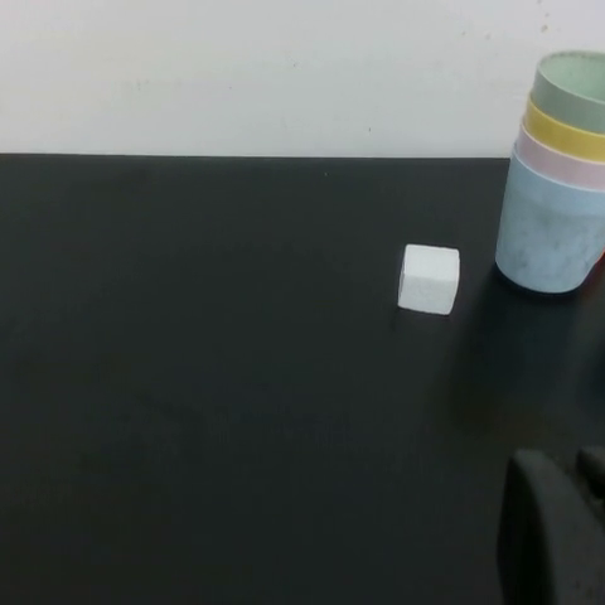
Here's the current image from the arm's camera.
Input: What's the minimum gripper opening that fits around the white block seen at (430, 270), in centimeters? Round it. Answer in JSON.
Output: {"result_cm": 3}
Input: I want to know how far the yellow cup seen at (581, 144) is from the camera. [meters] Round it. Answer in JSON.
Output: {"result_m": 0.43}
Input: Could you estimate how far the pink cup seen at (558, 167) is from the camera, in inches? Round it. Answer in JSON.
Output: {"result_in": 18}
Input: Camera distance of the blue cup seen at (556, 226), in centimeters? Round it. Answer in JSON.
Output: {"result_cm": 47}
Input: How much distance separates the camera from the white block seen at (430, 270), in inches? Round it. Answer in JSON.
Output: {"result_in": 19}
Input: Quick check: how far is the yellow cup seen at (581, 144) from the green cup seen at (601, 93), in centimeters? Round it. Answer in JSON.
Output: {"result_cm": 5}
